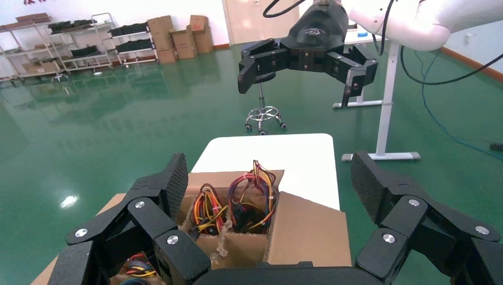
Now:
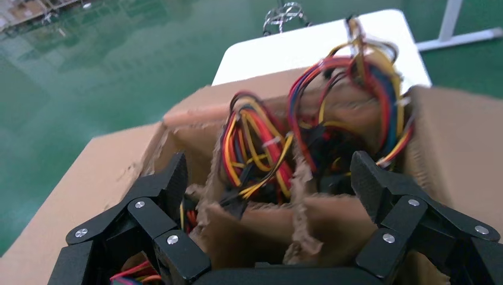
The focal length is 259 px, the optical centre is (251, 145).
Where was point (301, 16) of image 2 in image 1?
[277, 117]
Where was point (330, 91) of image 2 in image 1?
[247, 188]
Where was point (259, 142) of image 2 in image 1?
[211, 207]
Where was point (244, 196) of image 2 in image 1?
[199, 228]
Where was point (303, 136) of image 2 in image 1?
[232, 207]
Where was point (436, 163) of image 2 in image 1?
[273, 222]
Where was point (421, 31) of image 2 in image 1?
[365, 144]
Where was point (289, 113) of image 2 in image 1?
[228, 196]
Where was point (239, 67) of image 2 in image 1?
[216, 155]
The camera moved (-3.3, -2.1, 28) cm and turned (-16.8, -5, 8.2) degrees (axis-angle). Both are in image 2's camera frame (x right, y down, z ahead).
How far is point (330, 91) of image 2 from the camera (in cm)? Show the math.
Match in image 1: (247, 188)
Lens distortion: small
With the camera's turn undone = (247, 188) rotated by (16.8, 5, -8.2) degrees = (270, 110)
Parallax in x = 270 − 330 = -60 px
Pixels from centre = 270 − 251 = 19 px
Depth = (focal length × move right − pixels from centre × move ahead) / parallax = (259 × (-3.3) − 19 × 28) / (-60) = (-854.7 − 532) / (-60) = -1386.7 / (-60) = 23.1 cm
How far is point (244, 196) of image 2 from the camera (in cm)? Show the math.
Match in image 1: (199, 228)
Lens distortion: small
With the camera's turn undone = (199, 228) rotated by (16.8, 5, -8.2) degrees = (231, 154)
Parallax in y = 154 − 196 = -42 px
Pixels from centre = 154 − 145 = 9 px
Depth = (focal length × move down − pixels from centre × move ahead) / parallax = (259 × (-2.1) − 9 × 28) / (-42) = (-543.9 − 252) / (-42) = -795.9 / (-42) = 18.9 cm
